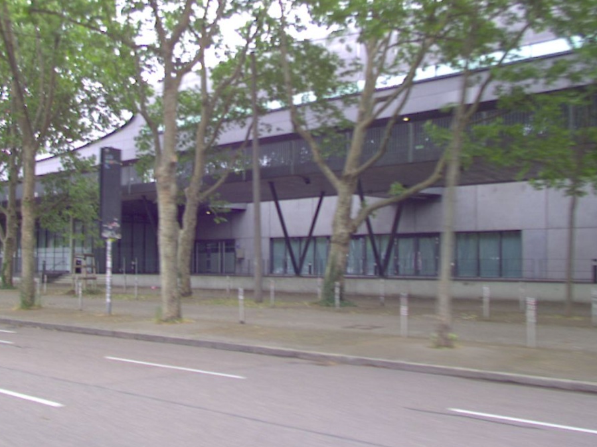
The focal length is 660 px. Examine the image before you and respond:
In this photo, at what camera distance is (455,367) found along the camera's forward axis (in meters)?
10.6

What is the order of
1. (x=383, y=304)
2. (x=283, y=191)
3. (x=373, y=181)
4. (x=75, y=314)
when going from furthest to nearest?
(x=283, y=191) → (x=373, y=181) → (x=383, y=304) → (x=75, y=314)

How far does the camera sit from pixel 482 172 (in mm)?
30912

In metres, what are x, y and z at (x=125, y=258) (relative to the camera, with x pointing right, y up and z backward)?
(-13.33, -2.65, -49.79)

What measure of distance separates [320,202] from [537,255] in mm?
14296

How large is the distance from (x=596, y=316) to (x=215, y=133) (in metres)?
15.2

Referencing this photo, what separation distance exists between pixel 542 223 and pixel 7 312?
90.7ft

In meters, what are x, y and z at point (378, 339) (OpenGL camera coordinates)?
(1.59, -2.30, -13.59)

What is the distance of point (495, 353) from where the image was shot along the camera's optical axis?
11.6m

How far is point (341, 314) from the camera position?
63.4ft

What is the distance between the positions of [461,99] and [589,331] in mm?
6030

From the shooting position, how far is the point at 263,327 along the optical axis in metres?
15.7

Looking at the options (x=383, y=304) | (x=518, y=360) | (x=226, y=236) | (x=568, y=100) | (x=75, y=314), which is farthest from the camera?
(x=226, y=236)

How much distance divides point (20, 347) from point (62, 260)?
3532 cm

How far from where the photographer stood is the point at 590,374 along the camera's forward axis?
9.68 meters

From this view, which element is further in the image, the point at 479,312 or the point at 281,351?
the point at 479,312

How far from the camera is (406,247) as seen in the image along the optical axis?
41.5 m

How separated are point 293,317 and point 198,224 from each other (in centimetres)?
3435

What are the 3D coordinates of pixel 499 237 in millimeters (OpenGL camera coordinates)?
(11028, -814, -38326)

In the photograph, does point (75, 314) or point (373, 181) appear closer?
point (75, 314)

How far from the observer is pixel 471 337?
14.1m

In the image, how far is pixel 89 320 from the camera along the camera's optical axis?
17.8 metres

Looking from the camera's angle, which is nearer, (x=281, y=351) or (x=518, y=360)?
(x=518, y=360)
